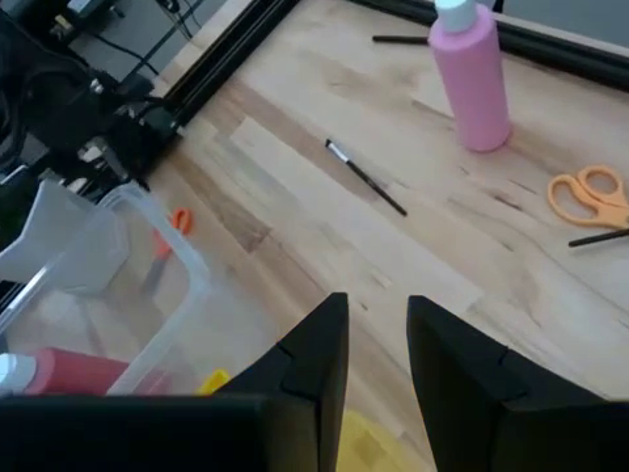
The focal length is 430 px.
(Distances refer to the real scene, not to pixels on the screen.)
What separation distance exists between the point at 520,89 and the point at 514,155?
0.080 metres

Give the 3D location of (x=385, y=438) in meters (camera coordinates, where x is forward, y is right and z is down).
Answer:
(0.351, 0.060, 0.169)

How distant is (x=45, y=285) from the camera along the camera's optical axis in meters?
0.430

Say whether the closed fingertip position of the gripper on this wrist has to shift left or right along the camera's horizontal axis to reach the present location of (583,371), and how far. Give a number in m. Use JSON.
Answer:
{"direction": "right", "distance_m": 0.184}

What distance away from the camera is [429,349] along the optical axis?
0.084m

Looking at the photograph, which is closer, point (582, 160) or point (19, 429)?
point (19, 429)

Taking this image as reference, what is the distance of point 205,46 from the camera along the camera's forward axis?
75.4cm

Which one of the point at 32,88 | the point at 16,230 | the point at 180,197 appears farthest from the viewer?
the point at 180,197

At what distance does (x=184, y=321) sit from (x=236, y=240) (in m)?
0.225

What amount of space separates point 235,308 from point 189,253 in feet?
0.501

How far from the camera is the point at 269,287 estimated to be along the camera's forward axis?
476 millimetres

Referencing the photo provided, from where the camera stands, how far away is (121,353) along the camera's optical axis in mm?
541

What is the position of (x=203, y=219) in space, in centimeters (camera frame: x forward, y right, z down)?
(57.2, -14.6, -2.2)

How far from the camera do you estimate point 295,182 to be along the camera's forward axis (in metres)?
0.524

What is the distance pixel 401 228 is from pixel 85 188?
0.542 m

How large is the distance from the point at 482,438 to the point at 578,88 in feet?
1.460

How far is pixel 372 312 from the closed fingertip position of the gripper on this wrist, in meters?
0.304

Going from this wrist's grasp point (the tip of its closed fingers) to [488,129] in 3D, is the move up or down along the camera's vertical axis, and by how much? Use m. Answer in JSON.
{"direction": "up", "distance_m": 0.119}

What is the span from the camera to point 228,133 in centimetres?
62.8

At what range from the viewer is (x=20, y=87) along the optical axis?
38.8 cm

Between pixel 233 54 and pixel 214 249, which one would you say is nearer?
pixel 214 249

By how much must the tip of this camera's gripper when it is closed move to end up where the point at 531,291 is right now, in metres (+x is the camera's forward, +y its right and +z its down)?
(0.236, 0.165, 0.028)

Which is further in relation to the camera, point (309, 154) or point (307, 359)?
point (309, 154)

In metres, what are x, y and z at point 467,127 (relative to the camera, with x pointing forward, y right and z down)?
(0.397, 0.145, -0.103)

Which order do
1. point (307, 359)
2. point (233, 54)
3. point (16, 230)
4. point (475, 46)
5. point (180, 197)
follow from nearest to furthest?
point (307, 359), point (475, 46), point (16, 230), point (180, 197), point (233, 54)

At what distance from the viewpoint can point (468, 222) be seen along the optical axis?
39.7 cm

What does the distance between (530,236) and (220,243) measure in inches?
13.92
